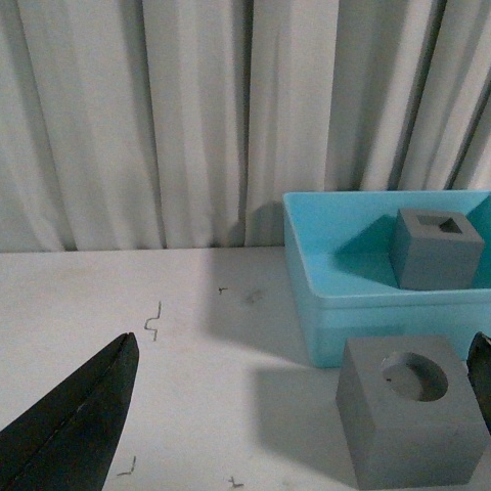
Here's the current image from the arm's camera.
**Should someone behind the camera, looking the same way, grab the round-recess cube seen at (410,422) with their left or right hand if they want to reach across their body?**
left

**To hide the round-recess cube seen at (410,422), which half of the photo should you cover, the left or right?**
right

